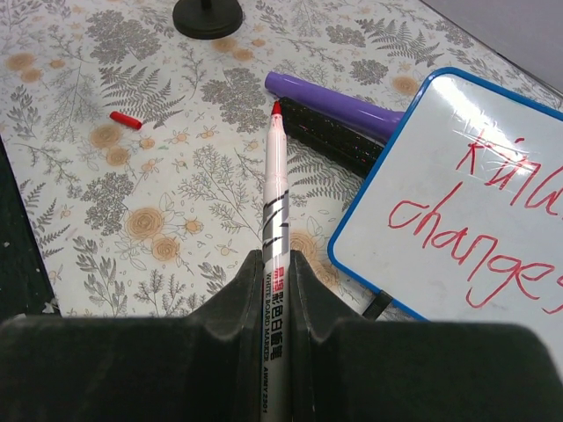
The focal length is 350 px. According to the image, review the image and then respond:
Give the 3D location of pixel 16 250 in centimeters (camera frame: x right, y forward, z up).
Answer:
(-28.6, 36.7, -3.8)

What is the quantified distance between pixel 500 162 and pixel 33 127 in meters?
0.539

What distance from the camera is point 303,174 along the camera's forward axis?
424mm

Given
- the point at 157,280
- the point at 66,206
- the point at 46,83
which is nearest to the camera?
the point at 157,280

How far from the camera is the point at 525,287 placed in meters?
0.290

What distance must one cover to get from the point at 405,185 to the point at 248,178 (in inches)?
7.28

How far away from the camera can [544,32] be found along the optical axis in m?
0.514

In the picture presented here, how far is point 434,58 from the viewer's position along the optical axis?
544mm

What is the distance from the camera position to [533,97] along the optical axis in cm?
50.7

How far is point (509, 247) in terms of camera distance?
0.292 metres

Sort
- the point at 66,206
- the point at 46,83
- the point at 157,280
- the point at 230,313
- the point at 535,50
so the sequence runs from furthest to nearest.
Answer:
the point at 535,50, the point at 46,83, the point at 66,206, the point at 157,280, the point at 230,313

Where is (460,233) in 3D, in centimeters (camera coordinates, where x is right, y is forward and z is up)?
(15.9, 30.5, -1.6)

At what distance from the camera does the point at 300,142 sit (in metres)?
0.448

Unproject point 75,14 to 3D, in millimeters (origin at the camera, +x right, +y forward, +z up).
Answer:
(-345, 570, 334)

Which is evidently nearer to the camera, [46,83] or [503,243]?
[503,243]

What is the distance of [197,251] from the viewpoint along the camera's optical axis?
0.370m

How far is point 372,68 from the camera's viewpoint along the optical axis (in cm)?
52.7

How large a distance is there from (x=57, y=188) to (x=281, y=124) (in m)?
0.374

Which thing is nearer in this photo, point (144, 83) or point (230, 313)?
point (230, 313)

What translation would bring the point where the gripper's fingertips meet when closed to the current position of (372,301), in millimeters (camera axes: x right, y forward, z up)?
(86, 173, -61)

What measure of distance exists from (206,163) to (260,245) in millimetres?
131

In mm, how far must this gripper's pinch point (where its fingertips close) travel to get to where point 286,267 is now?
28

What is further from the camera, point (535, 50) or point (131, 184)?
point (535, 50)

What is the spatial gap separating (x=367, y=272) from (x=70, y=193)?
345 millimetres

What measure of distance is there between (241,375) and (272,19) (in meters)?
0.628

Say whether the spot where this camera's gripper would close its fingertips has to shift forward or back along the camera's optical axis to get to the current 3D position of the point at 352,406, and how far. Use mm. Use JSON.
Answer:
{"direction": "back", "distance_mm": 111}

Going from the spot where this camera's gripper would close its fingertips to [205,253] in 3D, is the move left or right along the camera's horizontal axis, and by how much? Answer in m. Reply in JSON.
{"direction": "left", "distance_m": 0.080}
